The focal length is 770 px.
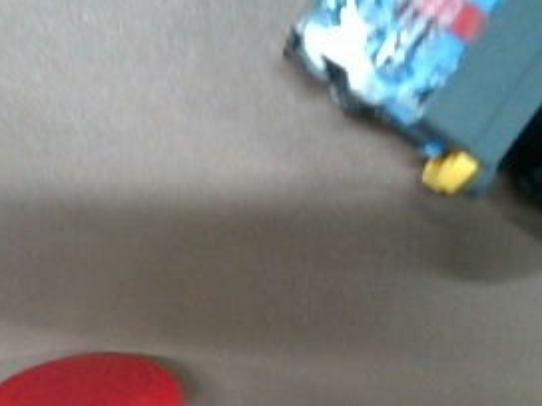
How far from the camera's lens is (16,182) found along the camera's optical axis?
15.0cm

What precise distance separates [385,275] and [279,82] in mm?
44

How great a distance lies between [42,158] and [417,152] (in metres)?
0.074

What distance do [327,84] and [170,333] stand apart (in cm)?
5.8

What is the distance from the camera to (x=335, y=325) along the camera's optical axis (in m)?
0.160

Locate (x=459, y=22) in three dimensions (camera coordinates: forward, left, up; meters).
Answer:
(0.128, -0.028, 0.027)

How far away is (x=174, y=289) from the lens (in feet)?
0.511

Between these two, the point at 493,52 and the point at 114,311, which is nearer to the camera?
the point at 493,52

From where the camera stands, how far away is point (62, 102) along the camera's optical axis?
150mm

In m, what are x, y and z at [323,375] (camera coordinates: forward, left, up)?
(0.161, -0.011, -0.036)

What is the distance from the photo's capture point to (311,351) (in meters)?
0.160

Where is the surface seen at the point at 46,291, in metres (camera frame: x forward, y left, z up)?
(0.153, 0.046, -0.018)

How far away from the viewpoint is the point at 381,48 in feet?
0.422

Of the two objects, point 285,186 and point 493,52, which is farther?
point 285,186

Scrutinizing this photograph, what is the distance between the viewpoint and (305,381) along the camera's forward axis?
0.160m

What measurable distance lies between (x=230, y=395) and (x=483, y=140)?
0.232ft

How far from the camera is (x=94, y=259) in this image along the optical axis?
0.503 ft

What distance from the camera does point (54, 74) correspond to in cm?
14.9
